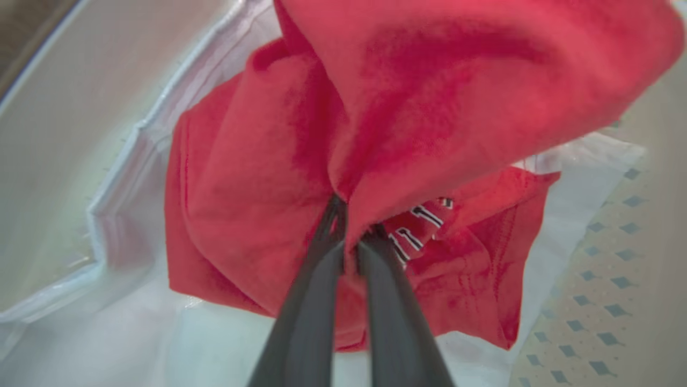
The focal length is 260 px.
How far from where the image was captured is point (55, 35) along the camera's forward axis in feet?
0.57

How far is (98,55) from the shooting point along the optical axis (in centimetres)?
17.4

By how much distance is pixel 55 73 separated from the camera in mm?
170

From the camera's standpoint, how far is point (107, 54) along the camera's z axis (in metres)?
0.17

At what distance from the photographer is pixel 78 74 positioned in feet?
0.56

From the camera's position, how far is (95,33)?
17.8 centimetres

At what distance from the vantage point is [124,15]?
0.18 meters

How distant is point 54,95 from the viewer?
166 mm

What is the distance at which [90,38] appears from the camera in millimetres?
177
